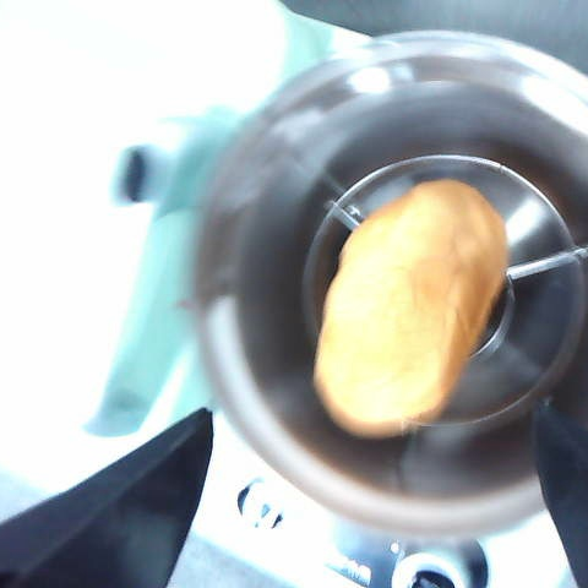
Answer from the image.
**How far does the potato extend at its longest? Use cm. A rough figure will do. Just the number.**
9

**2.9 centimetres of clearance, enough for the potato?**
No.

**Estimate the distance between the camera and the potato. Use cm. A rough figure will do. Just the number.**
17

